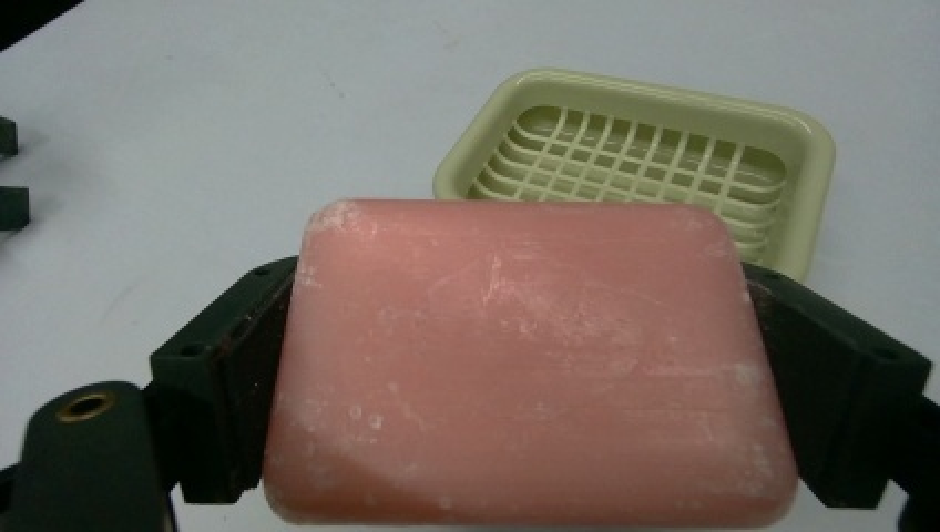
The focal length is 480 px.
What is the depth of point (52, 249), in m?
0.243
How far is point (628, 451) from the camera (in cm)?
6.3
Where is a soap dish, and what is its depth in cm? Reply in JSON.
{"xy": [575, 138], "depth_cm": 20.8}
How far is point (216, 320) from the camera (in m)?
0.071
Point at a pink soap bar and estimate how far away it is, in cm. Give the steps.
Position in the image: (526, 380)
Edge pixels: (283, 360), (766, 365)
Size in the image = sqrt((766 - 283)^2 + (365 - 360)^2) = 483 px
Physical size ≈ 7.0 cm
Distance = focal length * physical size / size in the image = 480 * 7.0 / 483 = 7.0 cm
